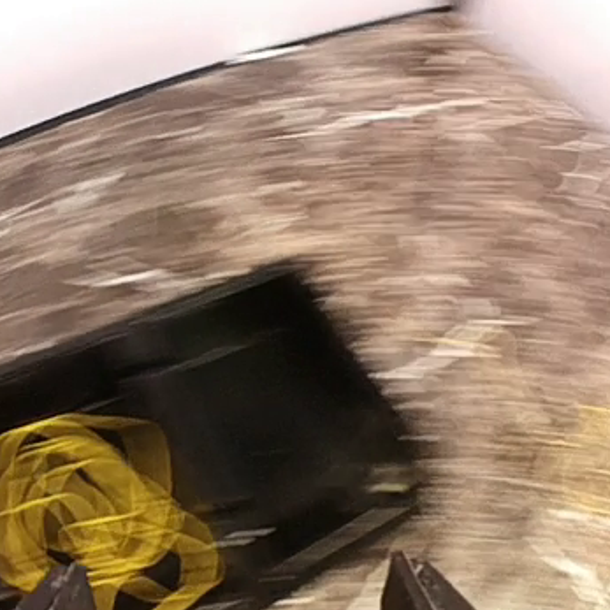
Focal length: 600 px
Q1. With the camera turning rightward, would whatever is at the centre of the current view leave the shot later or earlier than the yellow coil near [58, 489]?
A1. later

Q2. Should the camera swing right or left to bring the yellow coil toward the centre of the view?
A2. left

